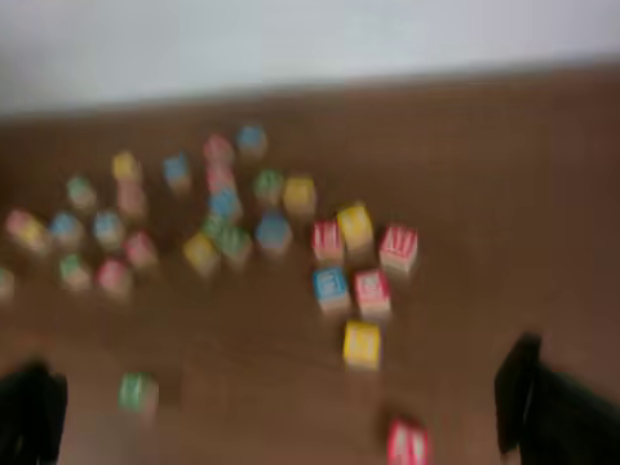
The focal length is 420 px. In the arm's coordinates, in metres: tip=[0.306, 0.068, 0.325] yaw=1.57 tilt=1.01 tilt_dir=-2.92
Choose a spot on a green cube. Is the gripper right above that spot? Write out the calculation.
Green cube: at (136, 390)
Going straight down, the gripper lands at: (382, 458)
Offset right in the picture ≈ -0.246 m
Offset up in the picture ≈ 0.065 m
Picture right, in the arm's axes = (cos(yaw), sin(yaw)) = (cos(1.57), sin(1.57)) = (0.001, 1.000)
Picture up, in the arm's axes = (-sin(yaw), cos(yaw)) = (-1.000, 0.001)
Move = offset right · picture right + offset up · picture up = -0.246 · (0.001, 1.000) + 0.065 · (-1.000, 0.001) = (-0.065, -0.246) m
Target = tip + move = (0.306, 0.068) + (-0.065, -0.246) = (0.241, -0.178) m
Distance to move = √((-0.065)² + (-0.246)²) = 0.254 m
Lined up (within 0.02 m)? 0.254 ≥ 0.02, so no
